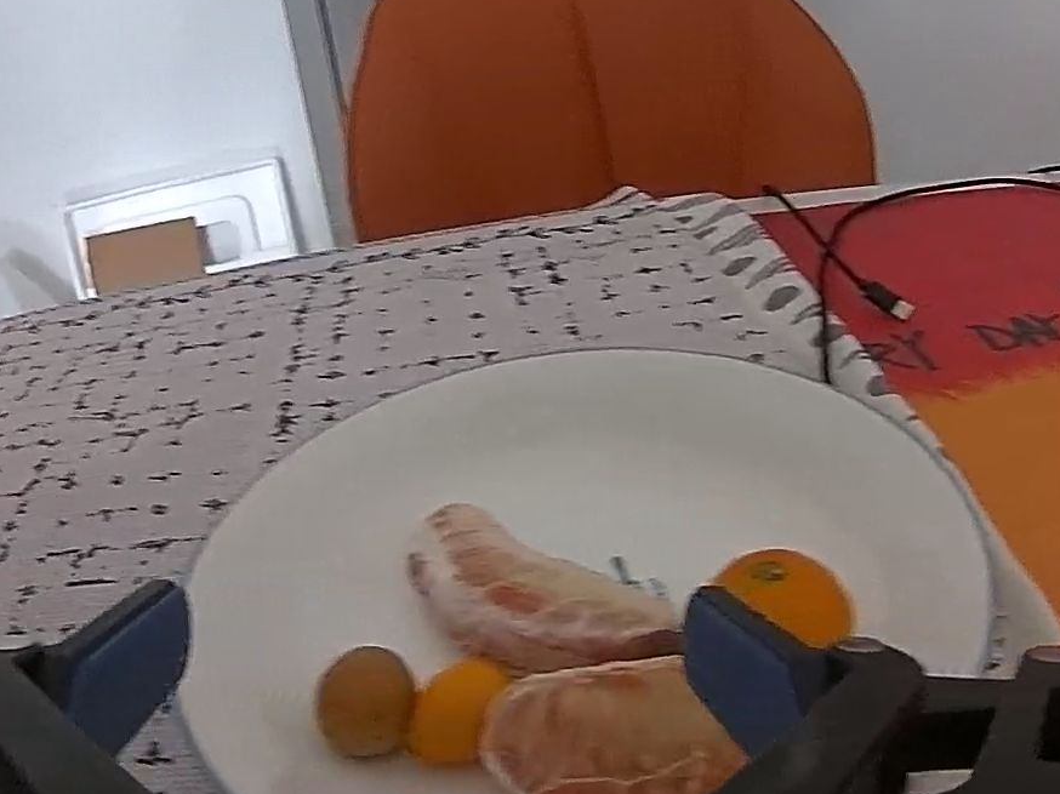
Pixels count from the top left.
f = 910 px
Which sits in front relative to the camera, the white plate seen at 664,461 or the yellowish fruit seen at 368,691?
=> yellowish fruit
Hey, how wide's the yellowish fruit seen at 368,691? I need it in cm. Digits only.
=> 2.3
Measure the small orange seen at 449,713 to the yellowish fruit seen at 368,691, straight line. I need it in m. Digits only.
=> 0.020
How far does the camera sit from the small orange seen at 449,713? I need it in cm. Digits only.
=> 19.8
